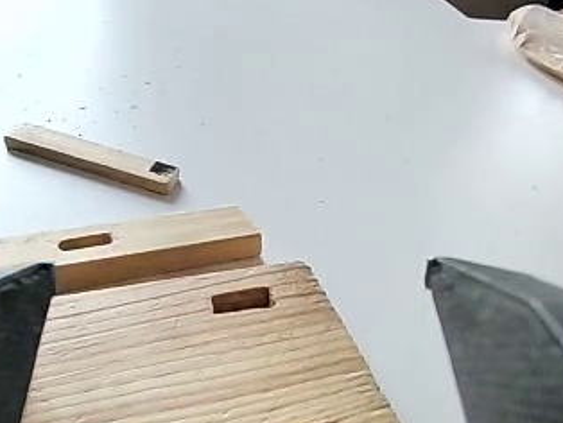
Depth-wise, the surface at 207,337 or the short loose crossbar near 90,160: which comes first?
the surface at 207,337
